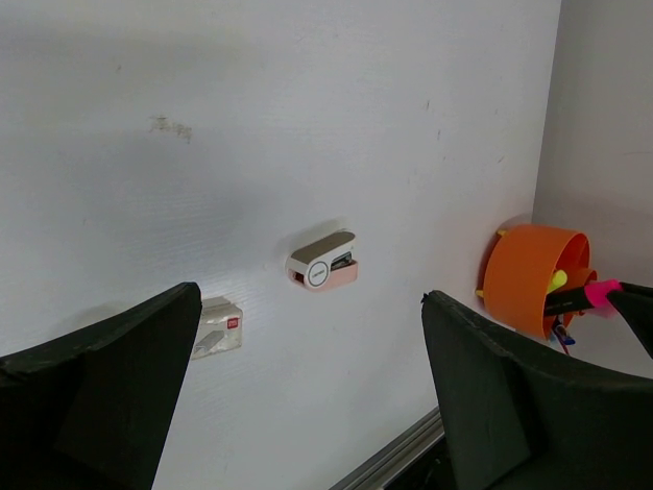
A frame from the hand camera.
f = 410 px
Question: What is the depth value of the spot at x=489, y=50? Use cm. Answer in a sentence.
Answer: The spot at x=489, y=50 lies at roughly 46.0 cm from the camera.

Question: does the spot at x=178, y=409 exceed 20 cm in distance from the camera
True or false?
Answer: True

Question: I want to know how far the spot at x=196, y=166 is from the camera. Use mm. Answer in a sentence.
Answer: Measured from the camera, the spot at x=196, y=166 is 267 mm away.

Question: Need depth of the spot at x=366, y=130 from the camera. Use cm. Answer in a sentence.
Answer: The camera is separated from the spot at x=366, y=130 by 36.2 cm.

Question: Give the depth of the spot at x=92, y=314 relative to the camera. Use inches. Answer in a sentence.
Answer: The range from the camera to the spot at x=92, y=314 is 9.6 in.

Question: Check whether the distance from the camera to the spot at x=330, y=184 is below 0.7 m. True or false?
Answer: True

